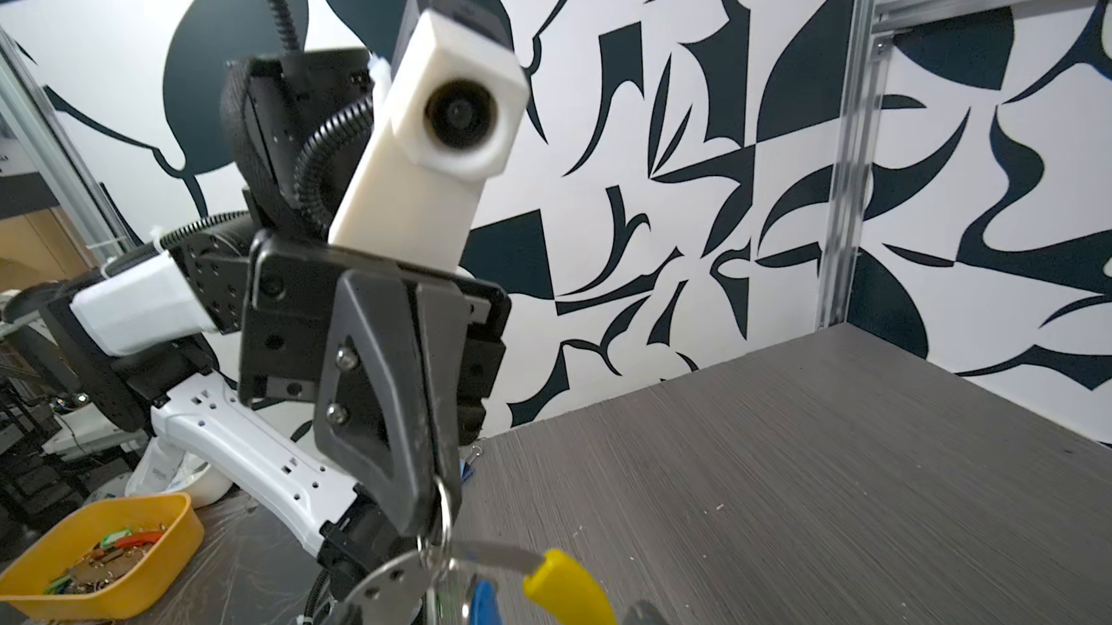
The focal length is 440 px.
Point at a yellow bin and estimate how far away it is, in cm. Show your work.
Position in the image: (131, 594)
Edge pixels: (7, 567), (194, 552)
Size in the image = sqrt((194 - 7)^2 + (567 - 552)^2) = 188 px
Physical size ≈ 25.6 cm
Distance = focal length * physical size / size in the image = 440 * 25.6 / 188 = 59.9 cm
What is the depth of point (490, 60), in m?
0.124
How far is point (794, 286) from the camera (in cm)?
76.0
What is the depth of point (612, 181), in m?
0.639
